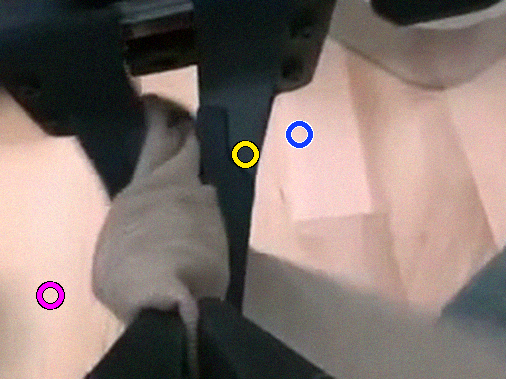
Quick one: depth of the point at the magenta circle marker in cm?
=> Approx. 34.1 centimetres.
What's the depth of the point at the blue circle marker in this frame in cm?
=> Approx. 39.2 centimetres.
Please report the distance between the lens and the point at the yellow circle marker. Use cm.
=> Approx. 14.8 centimetres.
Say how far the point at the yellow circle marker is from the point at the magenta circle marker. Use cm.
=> Approx. 23.3 centimetres.
